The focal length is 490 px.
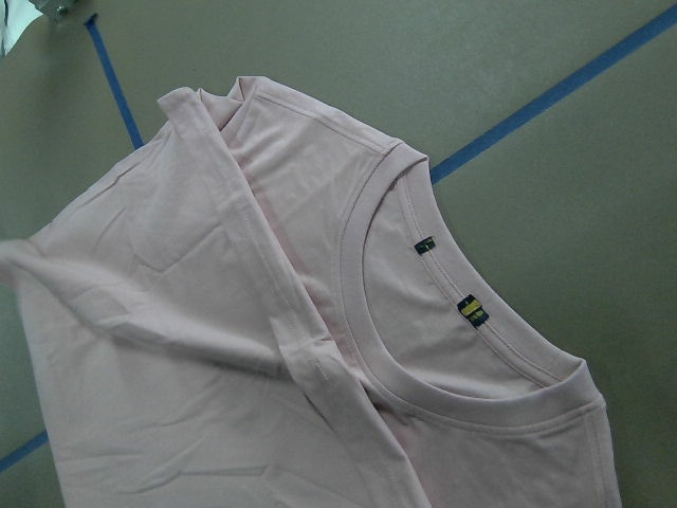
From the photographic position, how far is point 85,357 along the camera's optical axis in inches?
15.98

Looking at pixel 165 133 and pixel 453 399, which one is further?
pixel 165 133

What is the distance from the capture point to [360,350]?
1.038 ft

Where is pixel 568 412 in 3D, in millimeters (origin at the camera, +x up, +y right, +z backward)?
(-86, 123, -263)

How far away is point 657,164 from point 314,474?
27.5 cm

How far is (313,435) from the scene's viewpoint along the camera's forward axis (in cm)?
31.9

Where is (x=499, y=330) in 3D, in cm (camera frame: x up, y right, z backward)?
(-4.6, 9.3, -28.5)

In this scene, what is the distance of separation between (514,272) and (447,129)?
10.3cm

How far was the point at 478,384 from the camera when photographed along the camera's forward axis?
0.28 m

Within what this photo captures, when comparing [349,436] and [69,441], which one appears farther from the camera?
[69,441]

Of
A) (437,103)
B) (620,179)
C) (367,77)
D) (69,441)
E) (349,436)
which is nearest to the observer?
(620,179)

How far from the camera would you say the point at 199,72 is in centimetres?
41.8

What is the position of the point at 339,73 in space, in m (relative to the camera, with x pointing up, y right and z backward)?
(0.133, -0.001, -0.362)

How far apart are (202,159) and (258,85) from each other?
74mm

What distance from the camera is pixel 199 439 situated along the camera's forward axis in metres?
0.35

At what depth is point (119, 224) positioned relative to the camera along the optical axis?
420mm

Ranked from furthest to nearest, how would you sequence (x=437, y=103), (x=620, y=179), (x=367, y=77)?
1. (x=367, y=77)
2. (x=437, y=103)
3. (x=620, y=179)

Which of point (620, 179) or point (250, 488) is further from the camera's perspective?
point (250, 488)

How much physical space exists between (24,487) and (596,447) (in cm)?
43.6

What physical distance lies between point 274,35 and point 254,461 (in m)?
0.32

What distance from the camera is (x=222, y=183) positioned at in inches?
15.10

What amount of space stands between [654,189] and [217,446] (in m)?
0.32

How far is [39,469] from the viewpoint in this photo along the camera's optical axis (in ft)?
1.33
